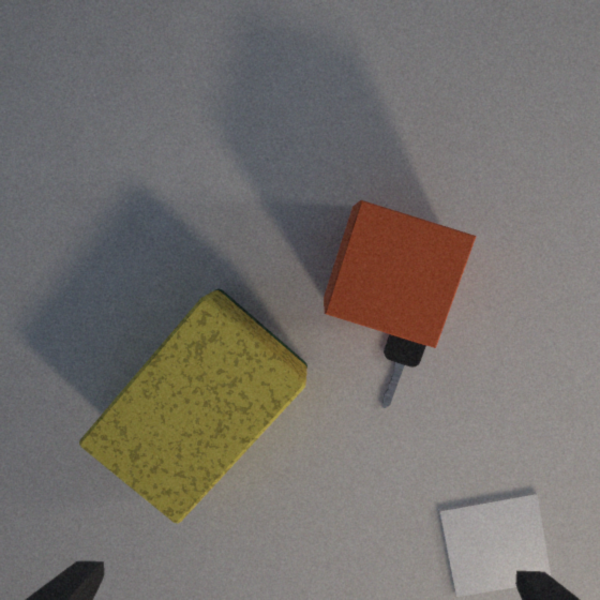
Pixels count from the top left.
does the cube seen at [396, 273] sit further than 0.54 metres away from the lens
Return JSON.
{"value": false}
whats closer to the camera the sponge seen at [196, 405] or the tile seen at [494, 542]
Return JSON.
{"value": "sponge"}
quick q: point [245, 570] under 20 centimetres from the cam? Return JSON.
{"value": false}
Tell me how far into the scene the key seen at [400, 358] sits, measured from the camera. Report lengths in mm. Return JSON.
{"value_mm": 282}
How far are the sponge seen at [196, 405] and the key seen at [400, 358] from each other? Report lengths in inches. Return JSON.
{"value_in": 4.7}
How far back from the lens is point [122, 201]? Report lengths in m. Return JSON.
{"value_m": 0.278}
